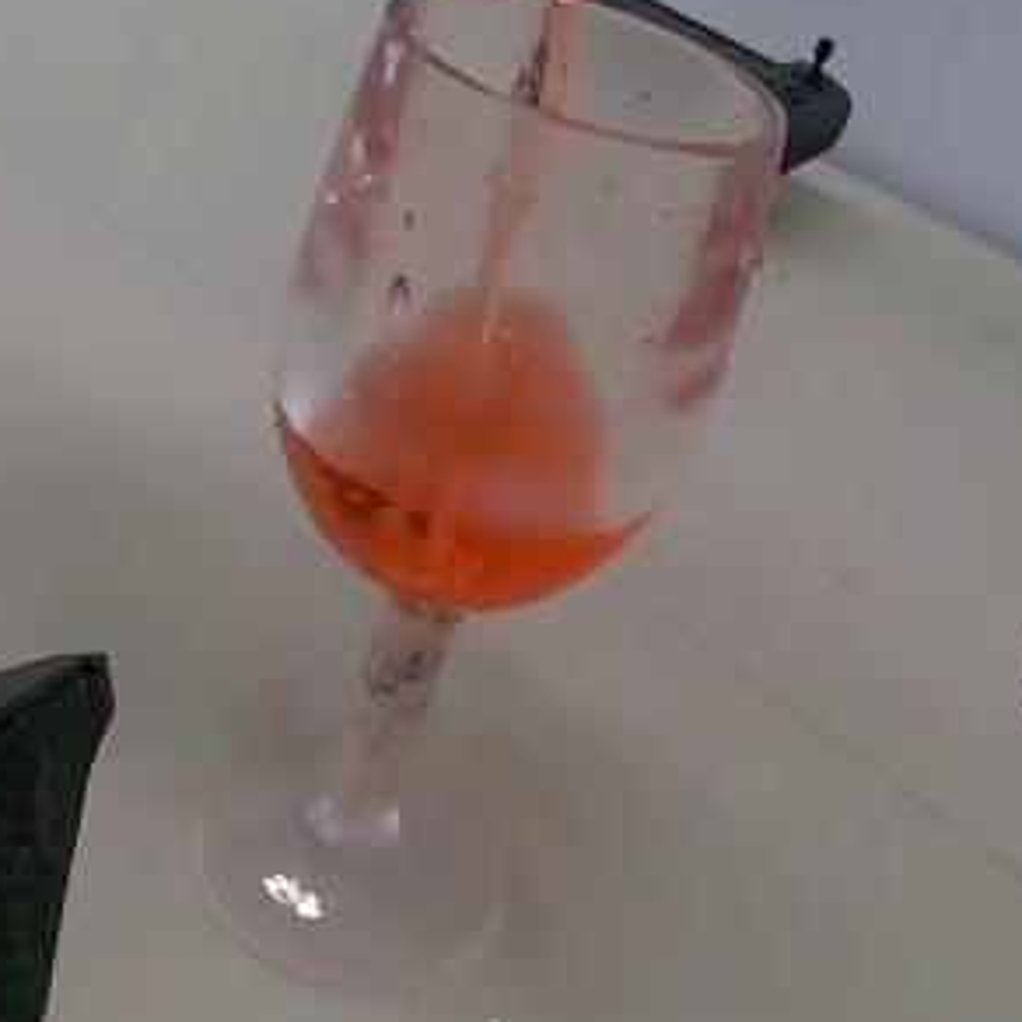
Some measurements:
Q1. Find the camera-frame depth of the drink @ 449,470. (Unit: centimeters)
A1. ~20.4 cm

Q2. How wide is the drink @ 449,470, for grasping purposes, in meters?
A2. ~0.048 m

